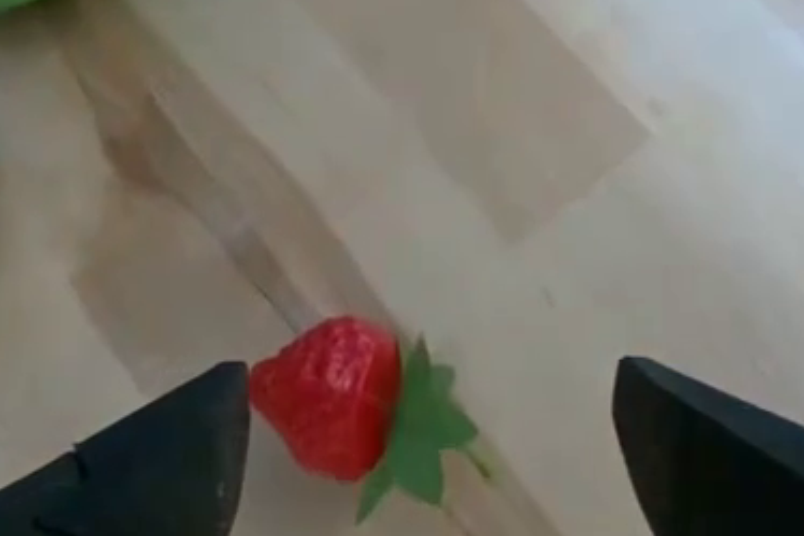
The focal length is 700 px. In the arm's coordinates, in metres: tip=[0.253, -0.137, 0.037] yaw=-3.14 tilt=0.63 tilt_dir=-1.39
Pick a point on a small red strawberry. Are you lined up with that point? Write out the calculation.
Small red strawberry: pixel (332, 395)
Where the gripper would land if lowered vertically: (454, 410)
Gap right in the image ~ -0.022 m
Gap up in the image ~ 0.002 m
Image right, in the arm's axes = (cos(yaw), sin(yaw)) = (cos(-3.14), sin(-3.14)) = (-1.000, -0.002)
Image up, in the arm's axes = (-sin(yaw), cos(yaw)) = (0.002, -1.000)
Move = gap right * image right + gap up * image up = -0.022 * (-1.000, -0.002) + 0.002 * (0.002, -1.000) = (0.022, -0.002) m
Target = tip + move = (0.253, -0.137) + (0.022, -0.002) = (0.275, -0.139) m
Distance to move = sqrt(0.022**2 + (-0.002)**2) = 0.022 m
Lined up (within 0.02 m)? 0.022 >= 0.02, so no
